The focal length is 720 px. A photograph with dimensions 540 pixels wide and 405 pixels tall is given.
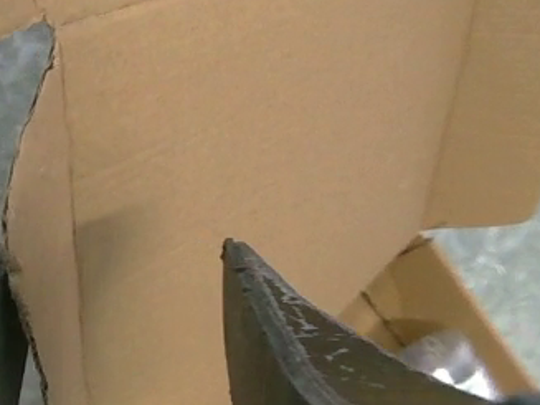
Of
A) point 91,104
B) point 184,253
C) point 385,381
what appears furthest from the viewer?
point 184,253

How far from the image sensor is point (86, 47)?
150 millimetres

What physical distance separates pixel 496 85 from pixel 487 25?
0.031 metres

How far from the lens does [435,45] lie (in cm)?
32.7

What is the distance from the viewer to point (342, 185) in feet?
0.984

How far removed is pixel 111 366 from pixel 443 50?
0.698 feet

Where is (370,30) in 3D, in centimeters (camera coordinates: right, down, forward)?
(3.6, -6.3, 26.8)

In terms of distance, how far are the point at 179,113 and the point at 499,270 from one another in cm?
43.8

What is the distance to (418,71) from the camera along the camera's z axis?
321 mm

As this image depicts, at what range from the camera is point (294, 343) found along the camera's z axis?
0.093m

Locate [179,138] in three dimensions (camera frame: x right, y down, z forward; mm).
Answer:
(-25, -18, 193)

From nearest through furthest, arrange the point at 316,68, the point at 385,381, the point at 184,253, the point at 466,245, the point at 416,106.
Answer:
1. the point at 385,381
2. the point at 184,253
3. the point at 316,68
4. the point at 416,106
5. the point at 466,245

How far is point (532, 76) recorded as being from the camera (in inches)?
14.35

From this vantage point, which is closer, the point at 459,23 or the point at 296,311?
the point at 296,311

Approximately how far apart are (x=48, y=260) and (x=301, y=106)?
4.87 inches

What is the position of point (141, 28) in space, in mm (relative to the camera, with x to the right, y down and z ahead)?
(-30, -41, 164)

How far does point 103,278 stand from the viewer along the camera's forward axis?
0.188 meters

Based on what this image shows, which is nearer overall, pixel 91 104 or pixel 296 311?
pixel 296 311

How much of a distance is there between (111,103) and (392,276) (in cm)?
30.1

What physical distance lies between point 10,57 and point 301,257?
0.197m

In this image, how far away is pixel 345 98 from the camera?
0.272 m

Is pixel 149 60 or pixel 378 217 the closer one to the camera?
pixel 149 60

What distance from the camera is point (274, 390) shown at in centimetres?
8.9
